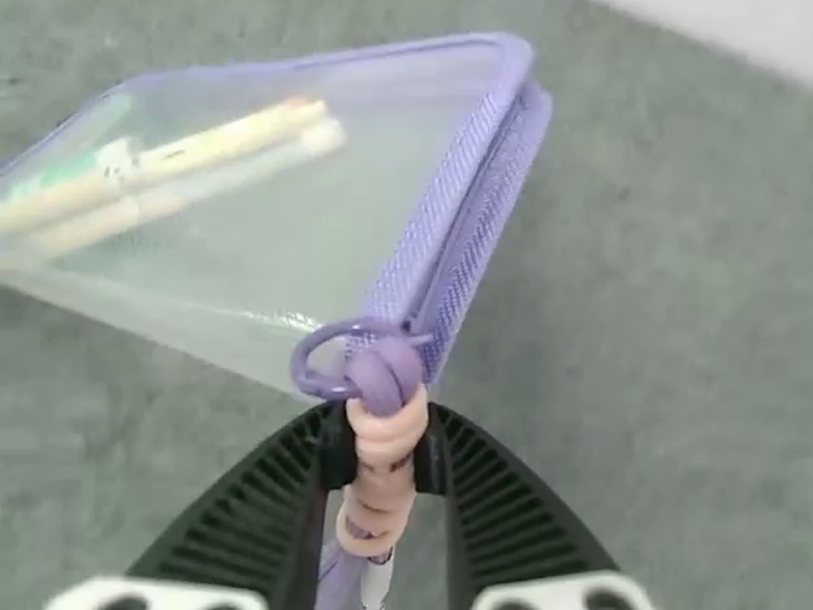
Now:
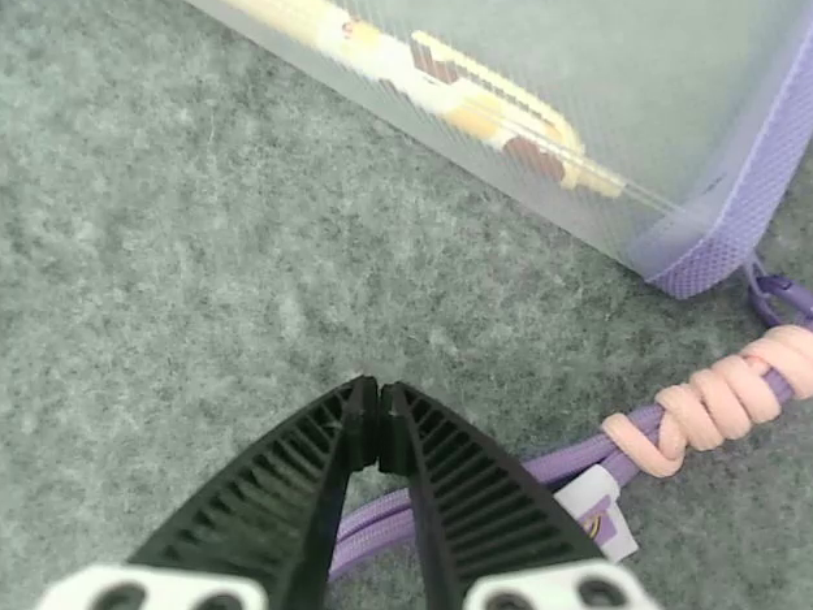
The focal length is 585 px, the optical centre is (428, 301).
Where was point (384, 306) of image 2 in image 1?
hidden
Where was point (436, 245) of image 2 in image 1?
hidden
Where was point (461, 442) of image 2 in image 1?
on the gripper
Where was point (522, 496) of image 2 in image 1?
on the gripper
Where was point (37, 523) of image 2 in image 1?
out of view
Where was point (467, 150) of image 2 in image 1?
hidden
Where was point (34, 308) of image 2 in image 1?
out of view
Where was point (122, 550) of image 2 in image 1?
out of view
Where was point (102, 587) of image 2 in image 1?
on the gripper
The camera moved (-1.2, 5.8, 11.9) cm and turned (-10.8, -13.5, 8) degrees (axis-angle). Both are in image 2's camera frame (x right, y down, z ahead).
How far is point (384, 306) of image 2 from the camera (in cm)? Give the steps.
In image 1: hidden, so can't triangulate
Depth ≈ 13.9 cm
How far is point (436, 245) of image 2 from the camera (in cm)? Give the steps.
In image 1: hidden, so can't triangulate
Depth ≈ 14.0 cm
